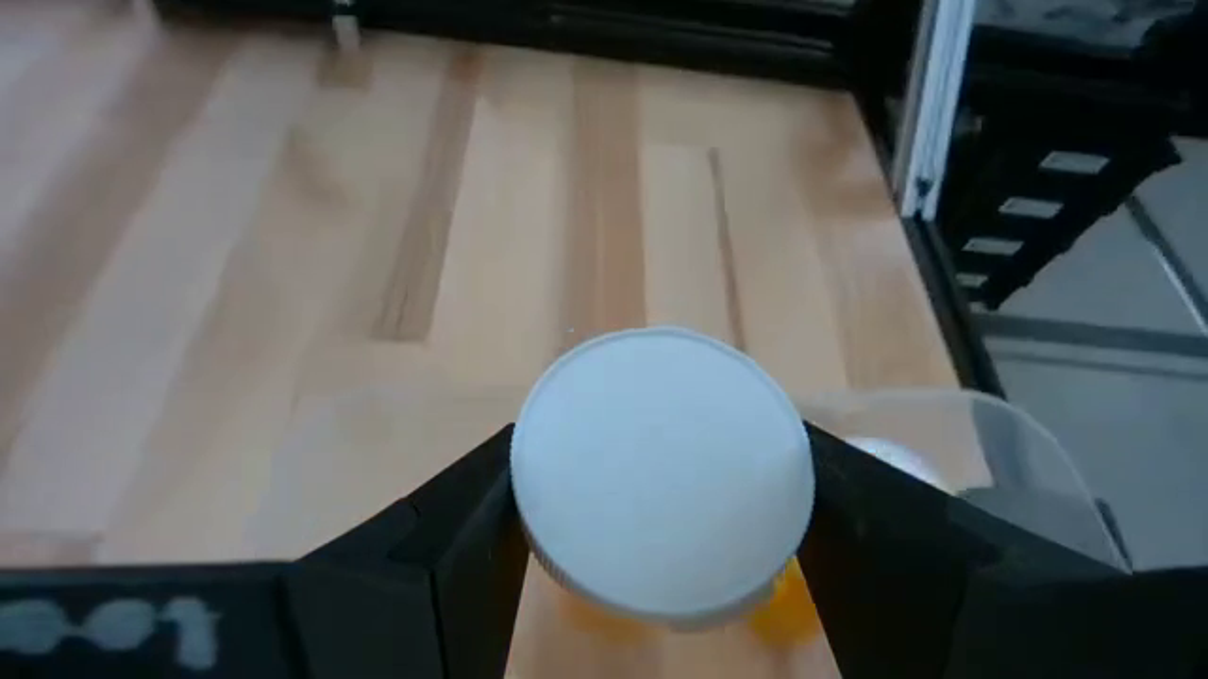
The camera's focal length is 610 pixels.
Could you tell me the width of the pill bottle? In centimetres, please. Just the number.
4.3
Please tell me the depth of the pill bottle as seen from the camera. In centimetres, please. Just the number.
8.5
